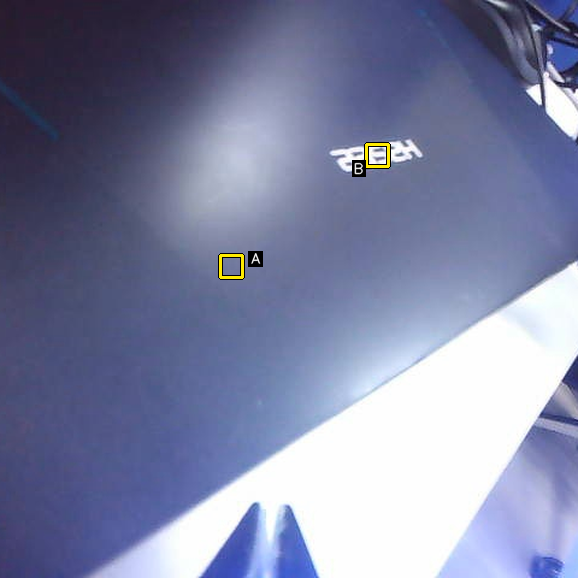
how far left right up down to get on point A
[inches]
Left: 0.6 inches and up: 0.7 inches.
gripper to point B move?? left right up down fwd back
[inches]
Right: 1.1 inches, up: 0.9 inches and forward: 5.5 inches.
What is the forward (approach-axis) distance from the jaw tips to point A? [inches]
2.3 inches.
